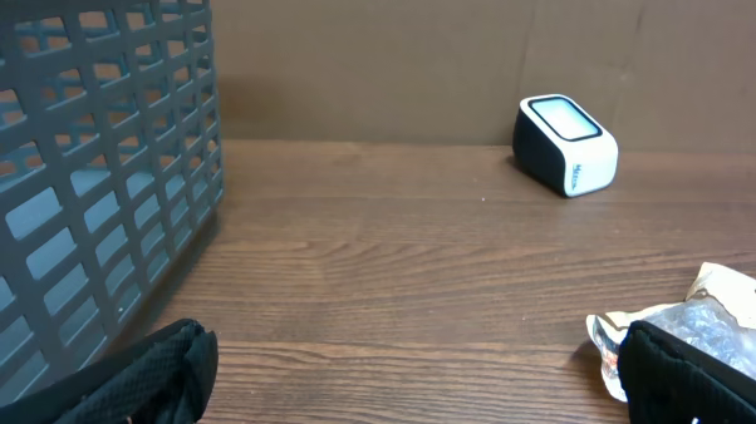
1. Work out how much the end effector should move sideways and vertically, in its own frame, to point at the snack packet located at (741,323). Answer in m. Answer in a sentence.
The in-plane displacement from the gripper axis to the snack packet located at (741,323) amounts to 0.236 meters to the right and 0.129 meters down.
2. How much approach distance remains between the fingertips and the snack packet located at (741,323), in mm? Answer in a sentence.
For the fingertips to be even with the snack packet located at (741,323), the arm must advance 145 millimeters.
